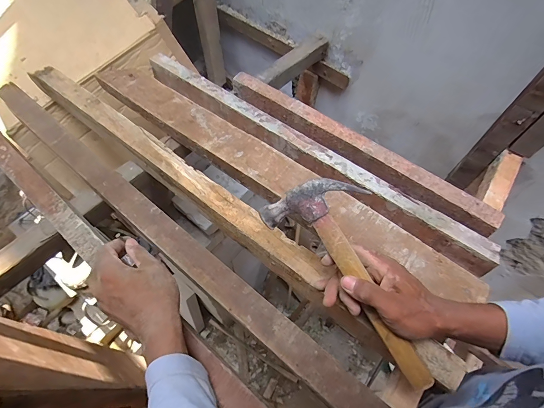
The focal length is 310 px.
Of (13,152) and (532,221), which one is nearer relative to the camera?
(13,152)

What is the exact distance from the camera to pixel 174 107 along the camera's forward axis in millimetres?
631

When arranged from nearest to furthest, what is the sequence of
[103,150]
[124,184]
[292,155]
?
[124,184] < [292,155] < [103,150]

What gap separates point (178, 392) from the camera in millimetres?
299

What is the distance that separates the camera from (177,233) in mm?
467

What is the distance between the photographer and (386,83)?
854 mm

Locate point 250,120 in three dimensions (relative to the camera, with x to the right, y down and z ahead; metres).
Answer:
(-0.043, -0.163, 0.617)

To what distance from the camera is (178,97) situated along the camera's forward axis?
0.65 meters

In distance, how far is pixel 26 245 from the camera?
527 millimetres

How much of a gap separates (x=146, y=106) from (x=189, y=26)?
1.805 ft

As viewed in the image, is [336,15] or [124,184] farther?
[336,15]

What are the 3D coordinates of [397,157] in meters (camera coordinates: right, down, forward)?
(0.221, -0.082, 0.553)

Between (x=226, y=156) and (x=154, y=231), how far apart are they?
0.18 metres

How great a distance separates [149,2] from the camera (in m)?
0.84

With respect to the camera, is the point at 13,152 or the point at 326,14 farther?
the point at 326,14

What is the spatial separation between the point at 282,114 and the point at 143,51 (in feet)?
1.41

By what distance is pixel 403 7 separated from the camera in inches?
26.62

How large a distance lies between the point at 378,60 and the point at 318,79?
18.5cm

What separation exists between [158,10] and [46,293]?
6.931ft

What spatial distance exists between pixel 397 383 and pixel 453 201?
0.29 metres

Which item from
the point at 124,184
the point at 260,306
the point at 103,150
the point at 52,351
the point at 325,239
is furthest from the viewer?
the point at 52,351

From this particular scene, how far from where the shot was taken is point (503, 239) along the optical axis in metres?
0.93

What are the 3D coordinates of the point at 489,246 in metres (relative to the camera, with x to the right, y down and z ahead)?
(0.323, 0.063, 0.466)
